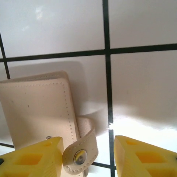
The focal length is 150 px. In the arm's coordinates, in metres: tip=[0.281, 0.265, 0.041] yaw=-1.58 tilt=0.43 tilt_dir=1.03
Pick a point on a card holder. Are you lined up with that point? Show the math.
Card holder: at (38, 107)
Spot straight below the gripper: (93, 135)
Offset right in the picture: about -0.047 m
Offset up in the picture: about 0.016 m
Picture right, in the arm's axes = (cos(yaw), sin(yaw)) = (cos(-1.58), sin(-1.58)) = (-0.009, -1.000)
Picture up, in the arm's axes = (-sin(yaw), cos(yaw)) = (1.000, -0.009)
Move = offset right * picture right + offset up * picture up = -0.047 * (-0.009, -1.000) + 0.016 * (1.000, -0.009) = (0.016, 0.047) m
New position = tip + move = (0.281, 0.265) + (0.016, 0.047) = (0.297, 0.312) m
Distance to move = sqrt(0.016^2 + 0.047^2) = 0.050 m
Lined up (within 0.02 m)? 0.050 >= 0.02, so no
